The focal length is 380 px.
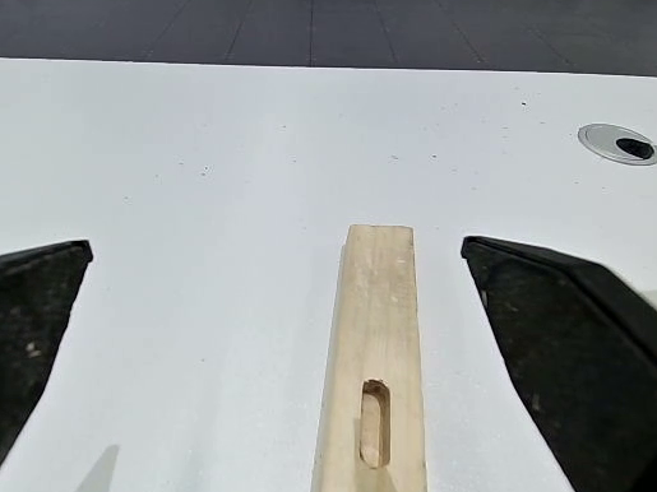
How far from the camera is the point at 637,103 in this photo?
404 millimetres

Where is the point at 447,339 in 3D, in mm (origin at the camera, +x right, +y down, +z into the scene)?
(59, 47, 199)

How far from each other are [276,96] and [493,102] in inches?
8.52

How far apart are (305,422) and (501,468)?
0.262ft

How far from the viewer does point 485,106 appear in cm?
38.7

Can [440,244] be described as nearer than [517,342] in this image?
No

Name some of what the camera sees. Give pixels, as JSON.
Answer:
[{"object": "round cable port", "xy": [620, 144]}]

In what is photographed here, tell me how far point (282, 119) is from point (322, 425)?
0.276 m

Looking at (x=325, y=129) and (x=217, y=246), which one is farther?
(x=325, y=129)

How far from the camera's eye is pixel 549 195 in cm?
29.1

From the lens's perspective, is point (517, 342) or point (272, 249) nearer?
point (517, 342)

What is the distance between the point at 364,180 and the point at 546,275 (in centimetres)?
23.0

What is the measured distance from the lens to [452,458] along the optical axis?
0.528 feet

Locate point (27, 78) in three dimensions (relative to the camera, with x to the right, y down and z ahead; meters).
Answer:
(-0.327, -0.182, 0.397)

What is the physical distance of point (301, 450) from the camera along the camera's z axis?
158 mm

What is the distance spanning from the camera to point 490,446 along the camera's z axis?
165 mm

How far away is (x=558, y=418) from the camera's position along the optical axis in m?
0.070

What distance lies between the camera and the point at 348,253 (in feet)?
0.691
